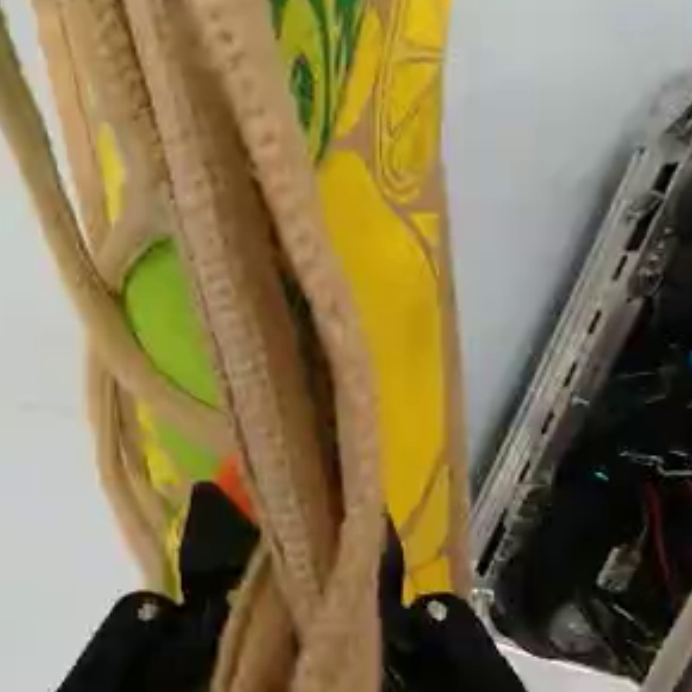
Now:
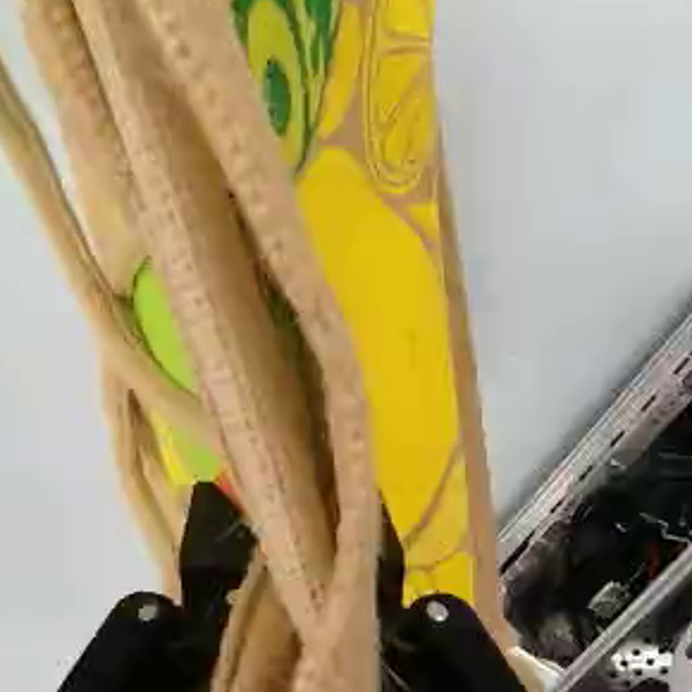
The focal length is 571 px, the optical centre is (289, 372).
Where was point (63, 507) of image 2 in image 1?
out of view
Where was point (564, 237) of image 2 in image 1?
[445, 149]
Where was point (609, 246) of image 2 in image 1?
[499, 149]
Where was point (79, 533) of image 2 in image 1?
out of view
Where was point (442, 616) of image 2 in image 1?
on the gripper
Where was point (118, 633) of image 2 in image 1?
on the gripper
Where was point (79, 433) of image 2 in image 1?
out of view
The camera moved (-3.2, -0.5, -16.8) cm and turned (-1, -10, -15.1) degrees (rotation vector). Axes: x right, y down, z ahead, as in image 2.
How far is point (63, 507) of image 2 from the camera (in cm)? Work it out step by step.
Match in image 1: out of view, so can't triangulate
Estimated depth ≈ 86.2 cm
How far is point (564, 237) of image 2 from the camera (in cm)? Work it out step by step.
Match in image 1: (445, 149)
Lens distortion: small
With the camera's turn undone = (445, 149) rotated by (1, 10, 15.1) degrees = (620, 186)
Shift in x = 620 − 564 = 56 px
Pixels from centre = 620 − 289 = 331 px
Depth = (focal length × move right − pixels from centre × move ahead) / shift = (571 × (-3.2) − 331 × (-16.8)) / 56 = (-1827.2 − (-5560.8)) / 56 = 3733.6 / 56 = 66.7 cm
